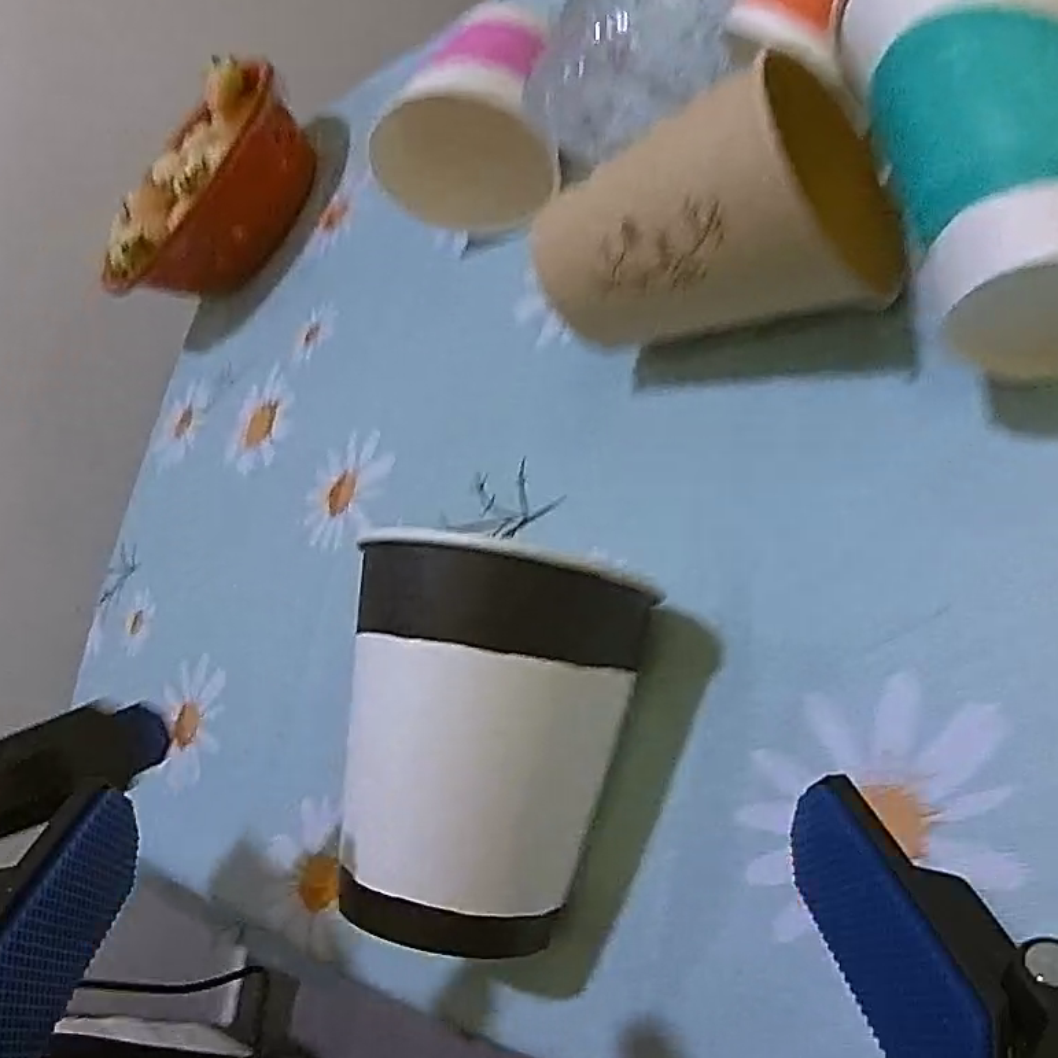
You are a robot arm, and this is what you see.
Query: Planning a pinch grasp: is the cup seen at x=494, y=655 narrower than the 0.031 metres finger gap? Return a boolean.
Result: False
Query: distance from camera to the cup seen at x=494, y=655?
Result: Roughly 0.170 metres
